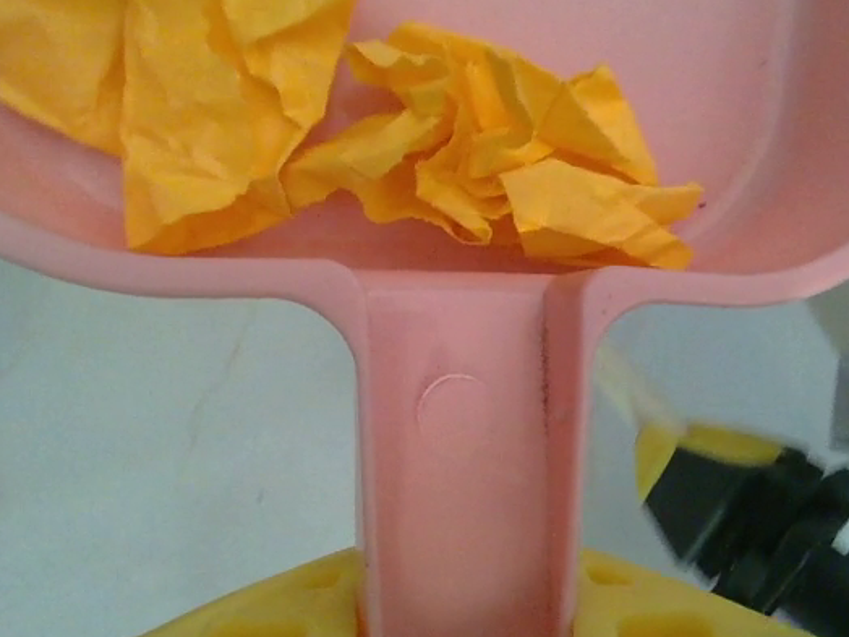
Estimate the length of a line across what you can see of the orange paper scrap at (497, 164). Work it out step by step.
Physical span ≈ 2.8 cm
Endpoints: (480, 244), (520, 57)
Apparent span = √((520 - 480)² + (244 - 57)²) = 191 px
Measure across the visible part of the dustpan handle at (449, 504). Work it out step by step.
Physical span ≈ 2.4 cm
Endpoints: (360, 504), (577, 504)
Apparent span = 577 - 360 = 217 px
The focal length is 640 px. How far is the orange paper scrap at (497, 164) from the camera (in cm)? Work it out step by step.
Distance = focal length · physical span / apparent span = 640 · 2.8 / 191 = 9.4 cm
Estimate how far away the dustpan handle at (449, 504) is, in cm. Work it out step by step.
Distance = focal length · physical span / apparent span = 640 · 2.4 / 217 = 7.1 cm
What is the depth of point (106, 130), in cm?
9.4
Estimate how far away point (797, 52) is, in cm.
11.1
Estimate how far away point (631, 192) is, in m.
0.094
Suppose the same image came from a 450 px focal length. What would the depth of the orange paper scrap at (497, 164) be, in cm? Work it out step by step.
Distance = focal length · physical span / apparent span = 450 · 2.8 / 191 = 6.6 cm
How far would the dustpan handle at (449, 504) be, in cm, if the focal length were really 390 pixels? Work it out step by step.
Distance = focal length · physical span / apparent span = 390 · 2.4 / 217 = 4.3 cm
